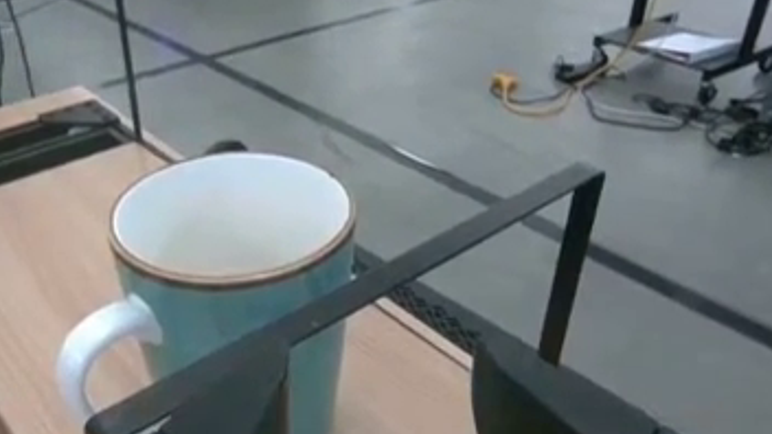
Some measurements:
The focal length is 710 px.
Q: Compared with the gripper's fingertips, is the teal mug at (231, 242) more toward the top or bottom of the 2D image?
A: Top
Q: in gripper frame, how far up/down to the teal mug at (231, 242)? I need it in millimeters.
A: Down 41 millimeters
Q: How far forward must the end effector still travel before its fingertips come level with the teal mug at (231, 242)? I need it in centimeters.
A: ~16.3 centimeters
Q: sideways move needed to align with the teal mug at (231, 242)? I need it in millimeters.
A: Left 44 millimeters
